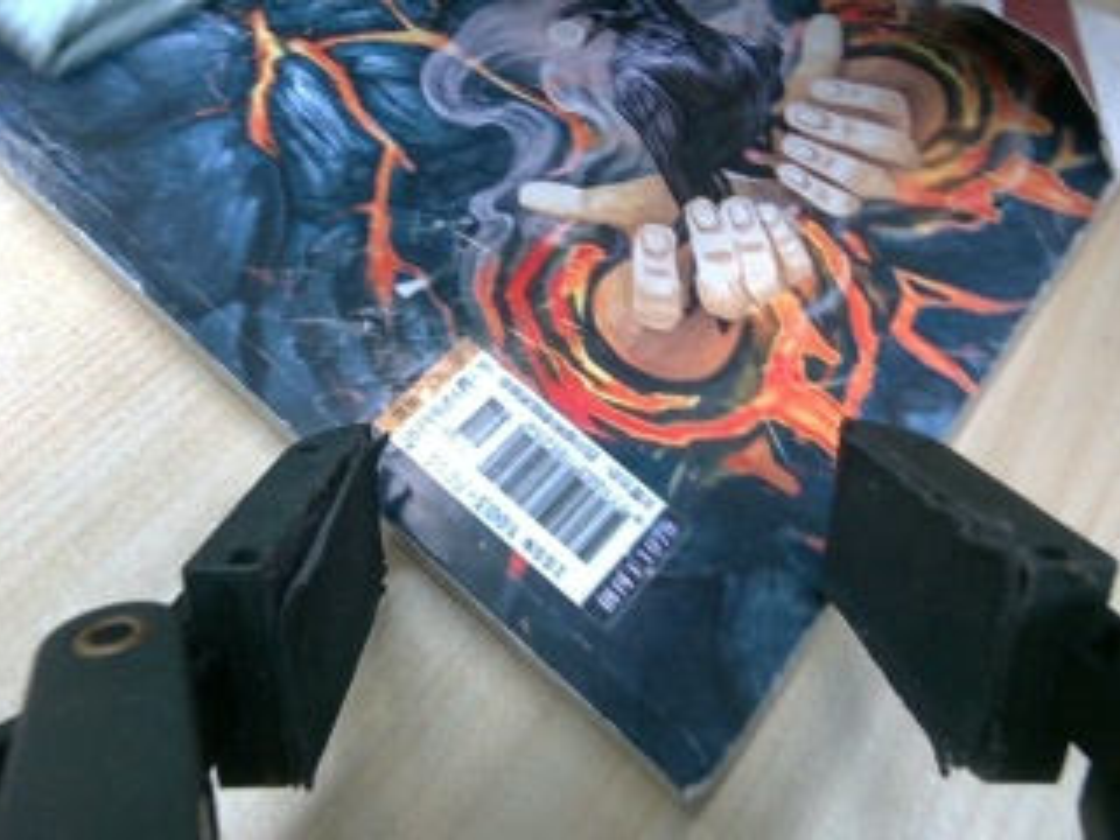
Measure longest side of the barcode sticker at (x=568, y=509).
1.7 inches.
For a two-finger grasp, how wide is the barcode sticker at (x=568, y=509)?
0.8 inches.
What is the depth value of the barcode sticker at (x=568, y=509)?
4.4 inches.
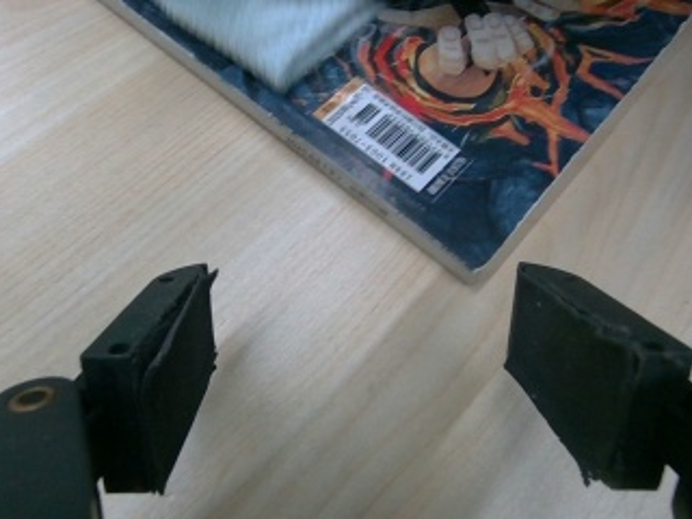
What is the depth value of the magazine at (x=446, y=141)?
5.3 inches.
